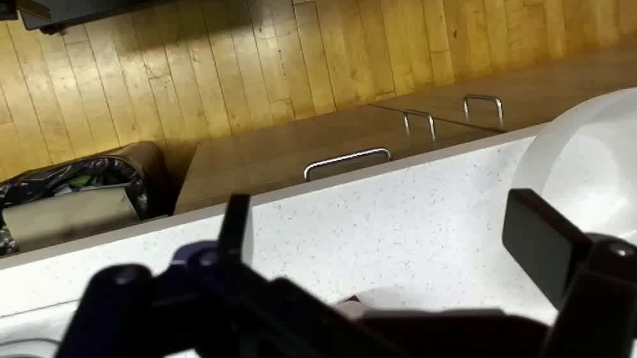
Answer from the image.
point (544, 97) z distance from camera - 0.757 m
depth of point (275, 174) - 0.753 m
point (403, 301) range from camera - 0.463 m
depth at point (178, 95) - 1.227 m
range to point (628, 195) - 0.482 m
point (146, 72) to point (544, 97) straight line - 0.935 m
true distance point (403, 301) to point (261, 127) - 0.892 m
